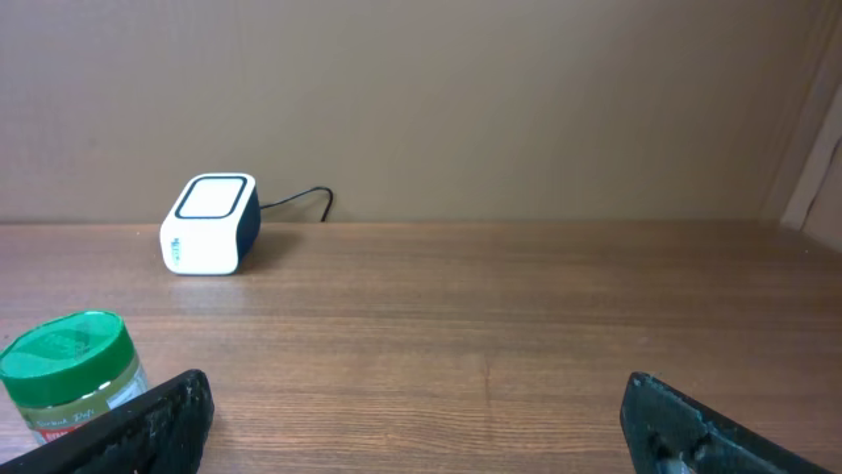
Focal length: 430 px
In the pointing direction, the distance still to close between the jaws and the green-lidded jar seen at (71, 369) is 12.1 cm.
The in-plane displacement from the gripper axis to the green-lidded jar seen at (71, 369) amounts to 20.5 cm to the left and 10.4 cm down.
